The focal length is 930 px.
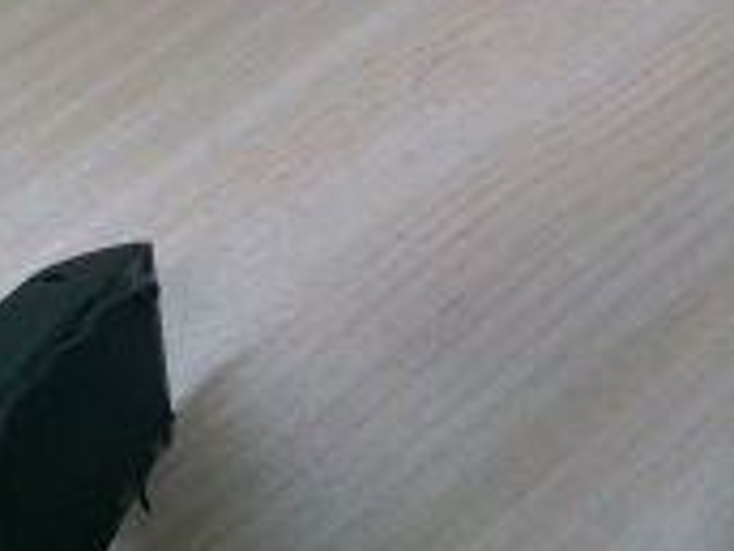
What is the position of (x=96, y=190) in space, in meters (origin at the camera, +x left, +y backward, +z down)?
(0.035, -0.124, -0.011)

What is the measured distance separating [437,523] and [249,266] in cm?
3.9

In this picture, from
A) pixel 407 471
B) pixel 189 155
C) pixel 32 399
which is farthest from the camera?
pixel 189 155

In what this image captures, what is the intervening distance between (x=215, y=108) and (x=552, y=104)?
46 mm

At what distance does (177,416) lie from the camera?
0.110 metres

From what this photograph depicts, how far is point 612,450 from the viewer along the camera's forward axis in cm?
10.3

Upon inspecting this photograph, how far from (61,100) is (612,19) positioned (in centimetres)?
7.8

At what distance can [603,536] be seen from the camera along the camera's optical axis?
0.099m

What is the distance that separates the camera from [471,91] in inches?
4.95

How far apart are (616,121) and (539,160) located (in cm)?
1.2

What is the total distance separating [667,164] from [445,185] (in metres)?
0.029

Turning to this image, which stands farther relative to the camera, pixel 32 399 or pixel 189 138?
pixel 189 138

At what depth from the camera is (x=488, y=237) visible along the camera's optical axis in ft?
0.380

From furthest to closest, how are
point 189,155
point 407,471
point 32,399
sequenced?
point 189,155 > point 407,471 > point 32,399

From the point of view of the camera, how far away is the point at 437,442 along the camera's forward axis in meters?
0.105

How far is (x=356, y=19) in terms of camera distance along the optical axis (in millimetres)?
133

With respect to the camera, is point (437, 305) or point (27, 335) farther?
point (437, 305)

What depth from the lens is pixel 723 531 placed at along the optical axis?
0.322 ft

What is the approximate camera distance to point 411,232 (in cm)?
11.7

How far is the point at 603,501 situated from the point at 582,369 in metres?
0.015

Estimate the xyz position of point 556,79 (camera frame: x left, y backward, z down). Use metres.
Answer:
(-0.026, -0.126, -0.027)

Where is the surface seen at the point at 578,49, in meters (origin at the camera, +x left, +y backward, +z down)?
(-0.030, -0.128, -0.032)
